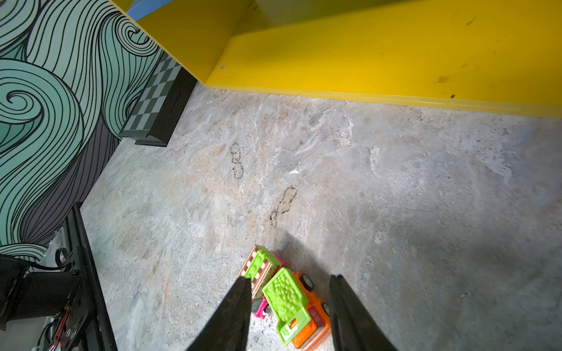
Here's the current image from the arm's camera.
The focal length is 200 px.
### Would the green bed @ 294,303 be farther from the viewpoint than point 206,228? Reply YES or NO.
NO

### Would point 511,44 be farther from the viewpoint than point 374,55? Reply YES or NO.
NO

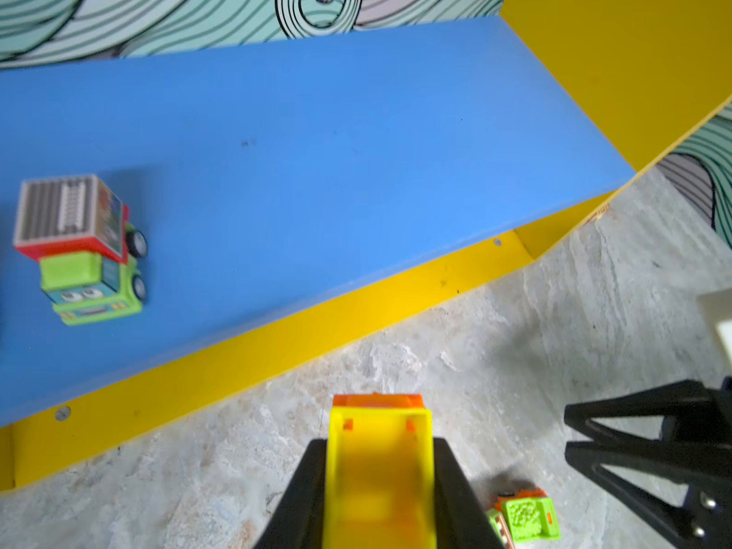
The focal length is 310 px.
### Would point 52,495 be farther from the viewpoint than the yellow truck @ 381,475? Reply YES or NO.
YES

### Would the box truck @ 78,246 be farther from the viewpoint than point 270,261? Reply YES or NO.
NO

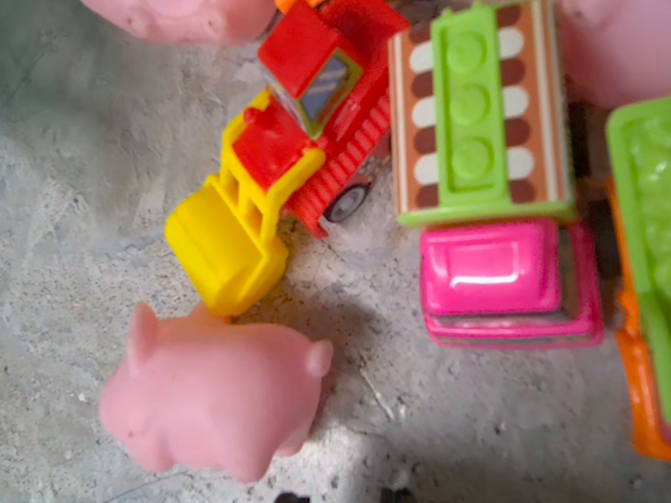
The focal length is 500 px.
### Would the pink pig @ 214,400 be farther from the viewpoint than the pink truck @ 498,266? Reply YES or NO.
YES

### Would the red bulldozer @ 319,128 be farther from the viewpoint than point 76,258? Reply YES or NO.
NO

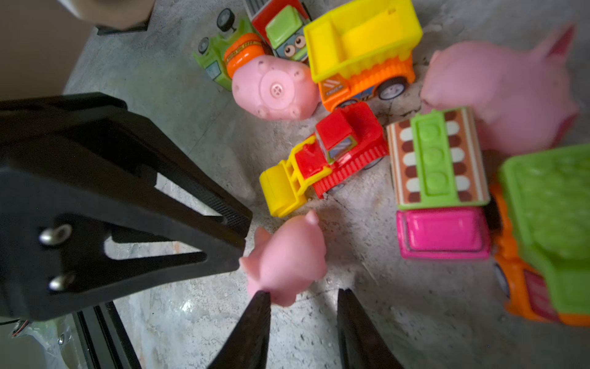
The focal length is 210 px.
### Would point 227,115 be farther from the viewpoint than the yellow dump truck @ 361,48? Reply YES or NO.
YES

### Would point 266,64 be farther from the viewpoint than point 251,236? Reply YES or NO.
NO

